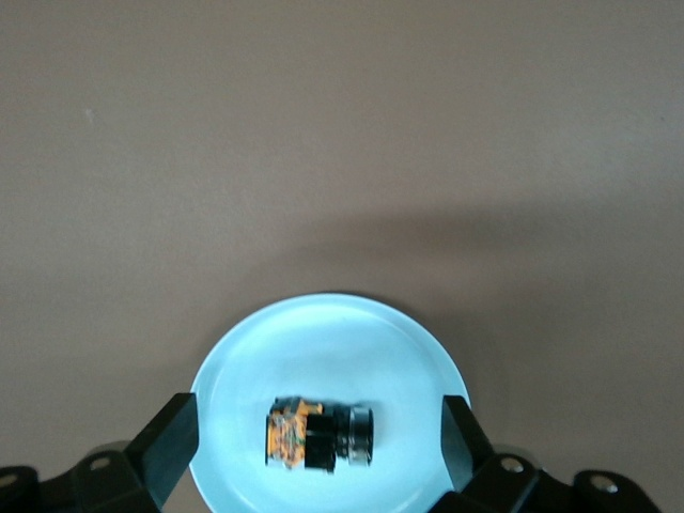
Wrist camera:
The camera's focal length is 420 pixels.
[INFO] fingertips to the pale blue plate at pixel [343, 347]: 4 in
